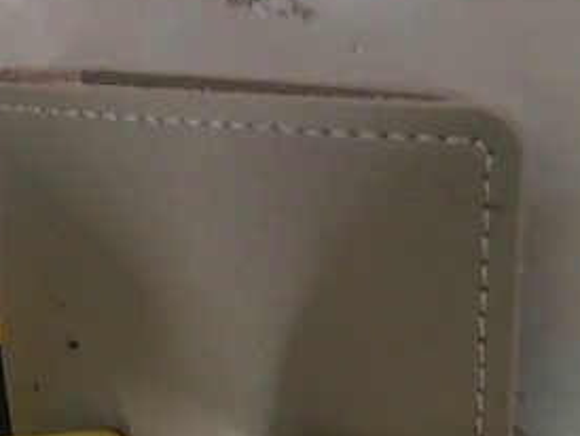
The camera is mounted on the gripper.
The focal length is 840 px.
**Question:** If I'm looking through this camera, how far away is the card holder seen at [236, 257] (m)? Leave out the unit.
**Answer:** 0.10

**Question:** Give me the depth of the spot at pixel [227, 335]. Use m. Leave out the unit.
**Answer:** 0.10

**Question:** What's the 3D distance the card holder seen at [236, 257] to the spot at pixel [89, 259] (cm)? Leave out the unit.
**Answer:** 2

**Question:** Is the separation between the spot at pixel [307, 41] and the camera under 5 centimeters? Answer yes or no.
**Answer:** No.

